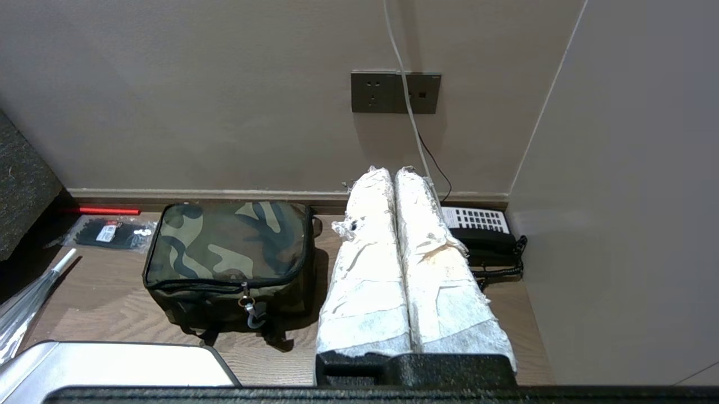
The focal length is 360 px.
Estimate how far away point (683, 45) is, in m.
0.424
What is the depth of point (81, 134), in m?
0.842
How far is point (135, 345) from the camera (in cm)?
50.1
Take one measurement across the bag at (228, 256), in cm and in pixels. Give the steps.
Real span ≈ 25.5 cm
Edges: (227, 203), (230, 325)
Span in the image = √((230 - 227)² + (325 - 203)²) = 122 px
